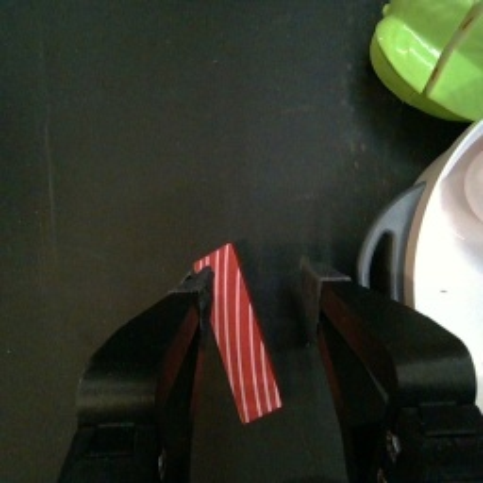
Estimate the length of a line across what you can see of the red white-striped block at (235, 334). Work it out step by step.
Real span ≈ 2.6 cm
Edge pixels: (215, 340), (259, 327)
Span in pixels = √((259 - 215)² + (340 - 327)²) = 46 px
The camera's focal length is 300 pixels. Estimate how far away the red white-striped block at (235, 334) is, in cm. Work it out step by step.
Depth = focal length × real span / span in pixels = 300 × 2.6 / 46 = 17.0 cm
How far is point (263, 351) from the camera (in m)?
0.170
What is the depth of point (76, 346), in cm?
20.4
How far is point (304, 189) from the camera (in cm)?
18.6
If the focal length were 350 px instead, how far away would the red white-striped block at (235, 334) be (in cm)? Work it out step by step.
Depth = focal length × real span / span in pixels = 350 × 2.6 / 46 = 19.8 cm
